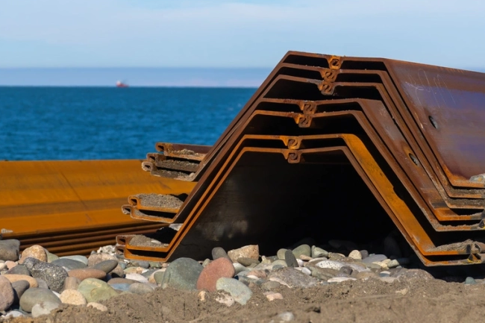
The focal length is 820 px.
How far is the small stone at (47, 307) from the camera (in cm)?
488.3
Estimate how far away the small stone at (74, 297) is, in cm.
507.4
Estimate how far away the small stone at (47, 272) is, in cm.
573.0
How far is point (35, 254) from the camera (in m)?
7.139
